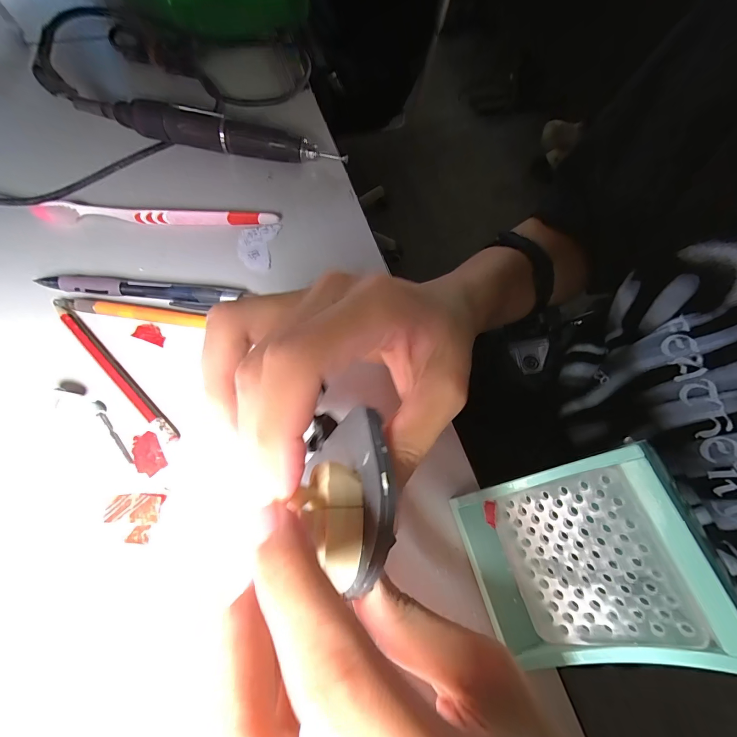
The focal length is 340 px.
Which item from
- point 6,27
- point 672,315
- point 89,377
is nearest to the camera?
point 89,377

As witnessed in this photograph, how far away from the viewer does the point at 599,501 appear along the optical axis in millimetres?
144

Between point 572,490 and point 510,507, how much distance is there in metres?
0.031

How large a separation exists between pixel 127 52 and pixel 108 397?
37.9cm

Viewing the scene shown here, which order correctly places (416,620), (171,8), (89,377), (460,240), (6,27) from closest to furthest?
(416,620) → (89,377) → (171,8) → (6,27) → (460,240)

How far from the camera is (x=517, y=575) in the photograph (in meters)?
0.165

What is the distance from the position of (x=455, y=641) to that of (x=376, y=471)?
6.3cm

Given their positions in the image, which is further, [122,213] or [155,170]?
[155,170]

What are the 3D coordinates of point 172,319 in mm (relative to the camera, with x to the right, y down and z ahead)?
(-127, -32, 220)

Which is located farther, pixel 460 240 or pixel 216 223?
pixel 460 240

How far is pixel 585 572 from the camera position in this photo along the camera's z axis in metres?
0.146

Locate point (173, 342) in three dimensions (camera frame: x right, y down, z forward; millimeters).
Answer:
(-126, -17, 220)

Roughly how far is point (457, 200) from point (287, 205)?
1.481 meters

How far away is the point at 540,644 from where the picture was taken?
0.505 feet

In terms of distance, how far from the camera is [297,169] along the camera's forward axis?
0.949 feet

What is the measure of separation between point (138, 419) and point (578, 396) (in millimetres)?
355

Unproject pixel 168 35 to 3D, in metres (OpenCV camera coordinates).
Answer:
(-0.196, -0.326, 0.332)

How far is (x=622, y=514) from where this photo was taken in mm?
138

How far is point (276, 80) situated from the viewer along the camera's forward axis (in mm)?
358

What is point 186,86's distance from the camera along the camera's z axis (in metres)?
0.337

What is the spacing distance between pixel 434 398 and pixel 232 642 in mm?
99

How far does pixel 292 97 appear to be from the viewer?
12.81 inches

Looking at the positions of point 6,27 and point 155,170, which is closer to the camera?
point 155,170
